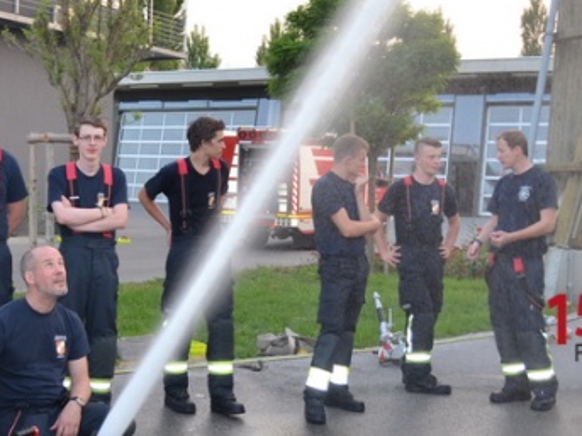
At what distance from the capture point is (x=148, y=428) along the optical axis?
244 inches

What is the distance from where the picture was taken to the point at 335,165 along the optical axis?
7144 mm

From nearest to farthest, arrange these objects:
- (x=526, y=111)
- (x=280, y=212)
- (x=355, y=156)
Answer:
(x=355, y=156), (x=280, y=212), (x=526, y=111)

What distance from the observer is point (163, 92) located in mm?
36428

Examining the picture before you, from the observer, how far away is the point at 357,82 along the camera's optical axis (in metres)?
17.0

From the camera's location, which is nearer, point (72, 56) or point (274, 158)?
point (274, 158)

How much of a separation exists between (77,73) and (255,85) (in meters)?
20.3

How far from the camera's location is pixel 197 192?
6770 millimetres

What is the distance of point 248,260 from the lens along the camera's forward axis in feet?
62.7

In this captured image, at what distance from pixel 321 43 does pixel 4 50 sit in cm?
942

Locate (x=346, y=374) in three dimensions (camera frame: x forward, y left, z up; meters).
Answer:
(7.15, -0.38, -1.09)

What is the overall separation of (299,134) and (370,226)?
1.45 metres

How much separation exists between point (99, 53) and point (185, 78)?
832 inches

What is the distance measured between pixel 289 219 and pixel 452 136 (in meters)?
13.8

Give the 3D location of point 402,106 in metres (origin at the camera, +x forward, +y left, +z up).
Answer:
(17.05, -1.83, 1.86)

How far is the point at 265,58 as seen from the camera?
766 inches

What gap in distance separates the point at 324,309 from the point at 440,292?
1.36 metres

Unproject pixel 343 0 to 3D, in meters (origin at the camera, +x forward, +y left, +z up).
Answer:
(17.82, -0.90, 3.81)

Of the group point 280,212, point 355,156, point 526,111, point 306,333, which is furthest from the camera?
point 526,111

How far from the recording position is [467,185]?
34.3 metres

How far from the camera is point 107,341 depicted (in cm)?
612

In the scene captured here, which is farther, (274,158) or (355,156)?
(355,156)
